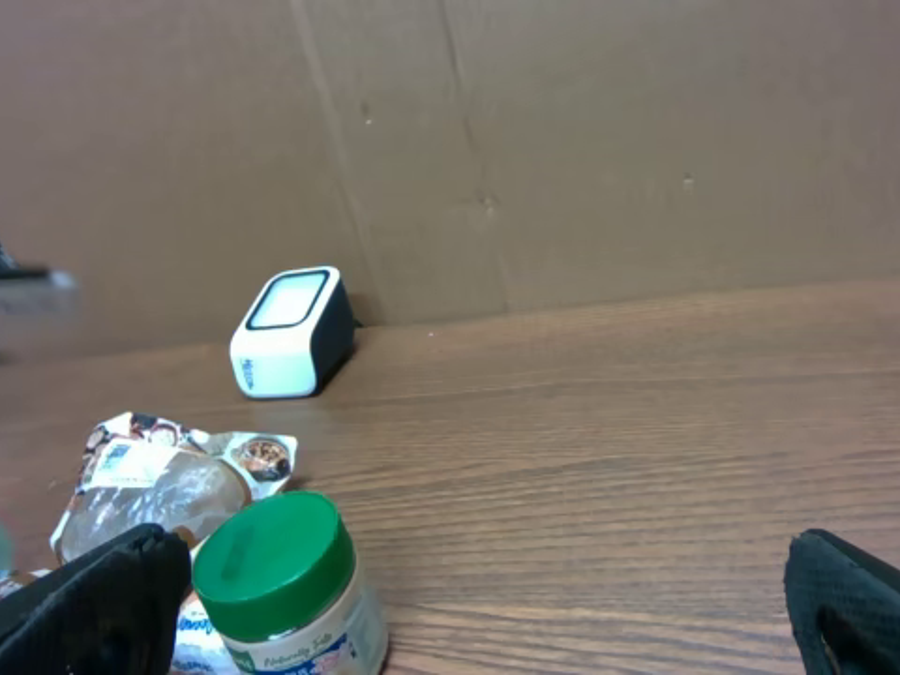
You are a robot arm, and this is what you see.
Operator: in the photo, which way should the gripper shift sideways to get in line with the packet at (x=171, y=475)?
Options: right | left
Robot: left
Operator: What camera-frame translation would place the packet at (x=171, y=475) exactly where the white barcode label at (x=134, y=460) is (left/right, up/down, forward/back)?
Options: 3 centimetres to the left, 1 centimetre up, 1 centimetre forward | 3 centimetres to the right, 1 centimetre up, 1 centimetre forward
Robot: 3 centimetres to the left, 1 centimetre up, 1 centimetre forward
